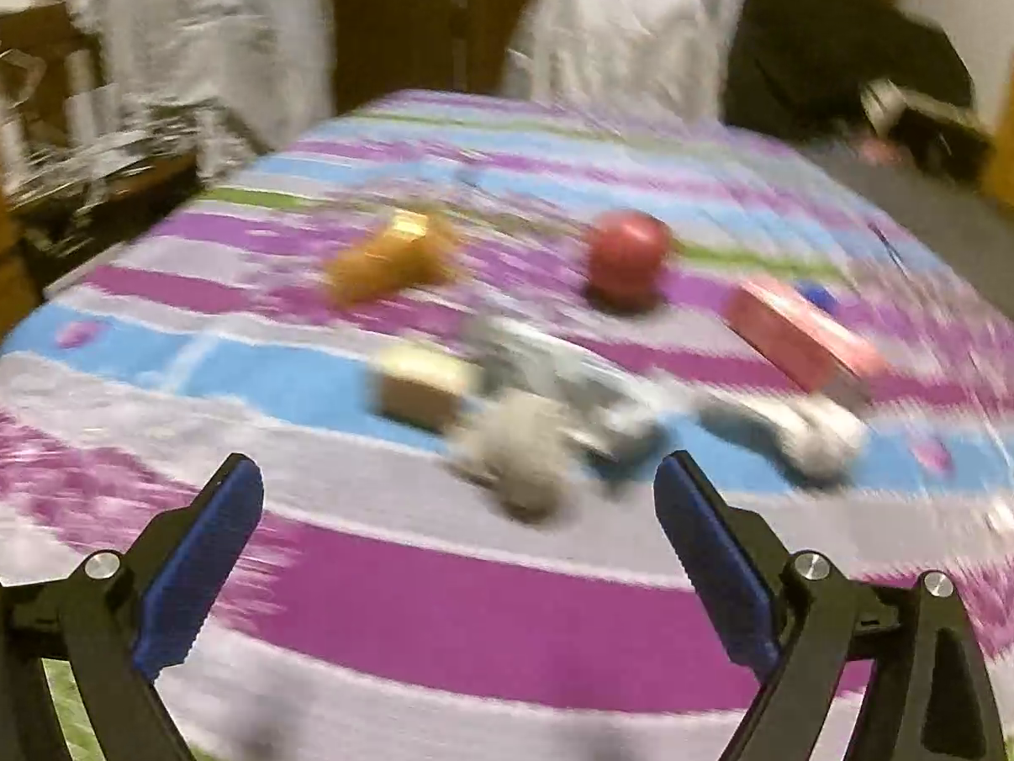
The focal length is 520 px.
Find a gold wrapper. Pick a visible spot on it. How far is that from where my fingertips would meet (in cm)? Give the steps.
Where the fingertips would meet: pixel (461, 455), depth ≈ 12.9 cm
Gold wrapper: pixel (393, 257), depth ≈ 36.5 cm
Forward = object depth − fingertip depth = 36.5 − 12.9 = 23.6 cm
Right of the fingertips ≈ -4.7 cm
Down from the fingertips ≈ -7.5 cm
Straight-line distance = √(forward² + right² + down²) = √(23.6² + (-4.7)² + (-7.5)²) = 25.2 cm
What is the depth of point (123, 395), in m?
0.260
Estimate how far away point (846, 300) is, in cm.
39.9
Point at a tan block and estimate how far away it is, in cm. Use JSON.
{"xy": [422, 383], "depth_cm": 25.2}
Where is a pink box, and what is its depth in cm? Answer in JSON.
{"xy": [796, 341], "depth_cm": 30.5}
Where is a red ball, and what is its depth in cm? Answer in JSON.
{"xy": [628, 253], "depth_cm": 36.3}
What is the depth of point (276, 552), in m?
0.187
